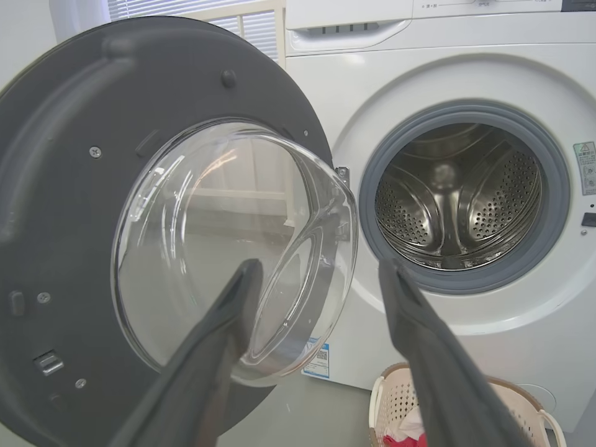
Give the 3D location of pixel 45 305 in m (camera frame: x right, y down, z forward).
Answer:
(-0.170, 0.056, 0.210)

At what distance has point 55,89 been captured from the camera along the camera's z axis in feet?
0.718

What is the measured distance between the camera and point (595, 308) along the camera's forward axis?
1.486 ft

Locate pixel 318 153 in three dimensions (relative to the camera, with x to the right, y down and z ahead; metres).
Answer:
(0.034, -0.104, 0.464)

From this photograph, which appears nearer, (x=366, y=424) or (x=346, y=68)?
(x=346, y=68)

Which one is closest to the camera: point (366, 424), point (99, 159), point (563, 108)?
point (99, 159)

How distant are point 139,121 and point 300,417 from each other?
68.1 cm

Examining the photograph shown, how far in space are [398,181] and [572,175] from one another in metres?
0.473

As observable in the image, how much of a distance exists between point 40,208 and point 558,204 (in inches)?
24.86

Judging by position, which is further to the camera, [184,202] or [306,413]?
[306,413]

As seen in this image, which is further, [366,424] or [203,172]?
[366,424]

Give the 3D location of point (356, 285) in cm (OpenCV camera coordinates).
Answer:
(12.3, 13.0, 61.0)

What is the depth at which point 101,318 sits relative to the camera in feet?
0.790

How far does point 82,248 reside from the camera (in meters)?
0.226

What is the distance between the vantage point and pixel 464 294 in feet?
1.808

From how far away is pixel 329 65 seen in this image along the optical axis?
1.657ft

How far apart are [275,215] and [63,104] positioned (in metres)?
0.207

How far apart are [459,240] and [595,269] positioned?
41.3 cm

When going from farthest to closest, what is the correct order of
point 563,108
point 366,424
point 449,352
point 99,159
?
1. point 366,424
2. point 563,108
3. point 99,159
4. point 449,352

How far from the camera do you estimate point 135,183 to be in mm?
252

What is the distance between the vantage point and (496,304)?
1.745 ft

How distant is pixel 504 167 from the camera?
2.417 ft

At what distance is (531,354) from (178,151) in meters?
0.669
